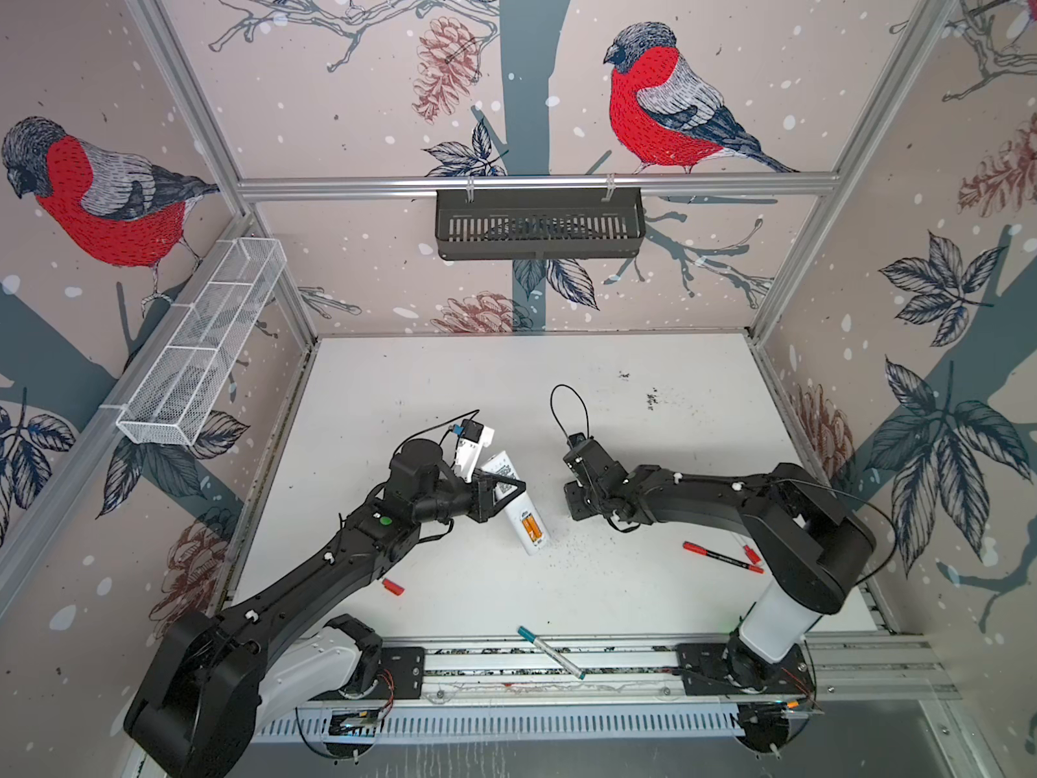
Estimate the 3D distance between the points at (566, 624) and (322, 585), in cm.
46.2
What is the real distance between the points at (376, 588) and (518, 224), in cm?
81.6
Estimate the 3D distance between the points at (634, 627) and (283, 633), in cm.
56.8
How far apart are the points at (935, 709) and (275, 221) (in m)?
1.48
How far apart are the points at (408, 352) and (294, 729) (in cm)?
79.2
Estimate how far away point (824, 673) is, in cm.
74.0
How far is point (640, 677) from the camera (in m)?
0.75
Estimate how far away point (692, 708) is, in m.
0.72
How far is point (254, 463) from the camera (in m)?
1.06
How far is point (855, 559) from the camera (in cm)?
47.3
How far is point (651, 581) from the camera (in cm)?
83.9
